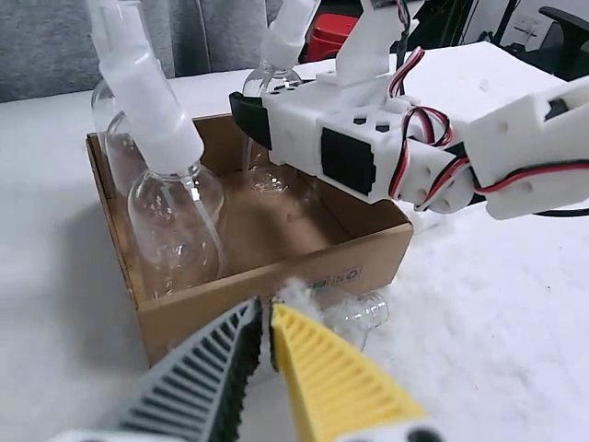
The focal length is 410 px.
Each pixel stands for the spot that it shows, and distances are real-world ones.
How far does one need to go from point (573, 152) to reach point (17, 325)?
0.269m

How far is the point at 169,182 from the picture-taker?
0.550 feet

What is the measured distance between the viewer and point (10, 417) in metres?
0.189

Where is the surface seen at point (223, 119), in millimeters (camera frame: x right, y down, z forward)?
(-54, -75, 305)

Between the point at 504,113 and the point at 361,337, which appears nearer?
the point at 504,113

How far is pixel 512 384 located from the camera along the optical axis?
22.1 centimetres

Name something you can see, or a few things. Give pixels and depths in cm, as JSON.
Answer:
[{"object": "held bottle", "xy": [271, 76], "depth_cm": 26.2}, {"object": "box", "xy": [276, 276], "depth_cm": 20.9}]

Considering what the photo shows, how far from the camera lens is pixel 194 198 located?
175 mm

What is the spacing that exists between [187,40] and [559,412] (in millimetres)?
471

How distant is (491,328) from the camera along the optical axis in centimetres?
24.7

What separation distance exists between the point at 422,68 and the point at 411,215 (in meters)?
0.278

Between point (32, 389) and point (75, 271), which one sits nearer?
point (32, 389)

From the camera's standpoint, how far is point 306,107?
0.203 metres

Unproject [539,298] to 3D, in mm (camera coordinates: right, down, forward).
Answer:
(155, 50, 266)

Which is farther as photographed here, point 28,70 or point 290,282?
point 28,70

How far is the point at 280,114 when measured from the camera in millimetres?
211

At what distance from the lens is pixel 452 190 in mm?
172

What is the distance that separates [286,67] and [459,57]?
1.243ft
